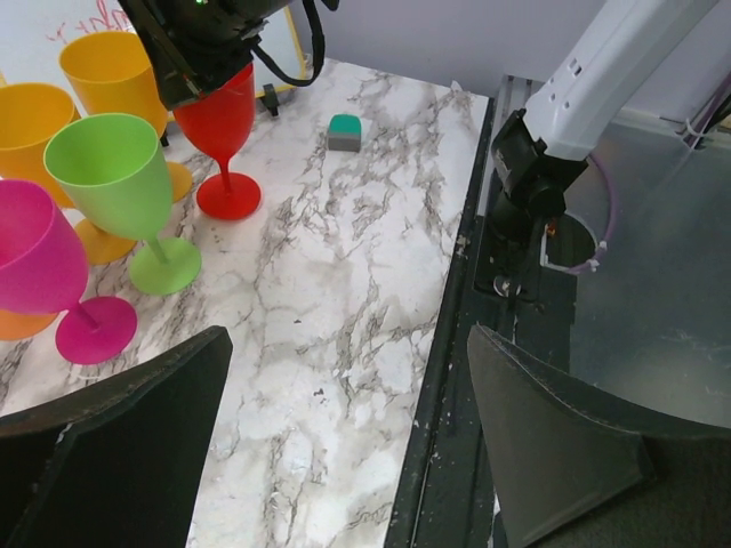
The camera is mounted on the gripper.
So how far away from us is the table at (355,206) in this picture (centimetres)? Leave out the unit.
55.5
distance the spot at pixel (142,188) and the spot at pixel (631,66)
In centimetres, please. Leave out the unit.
39.5
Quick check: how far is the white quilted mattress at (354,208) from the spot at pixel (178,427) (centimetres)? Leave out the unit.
not visible
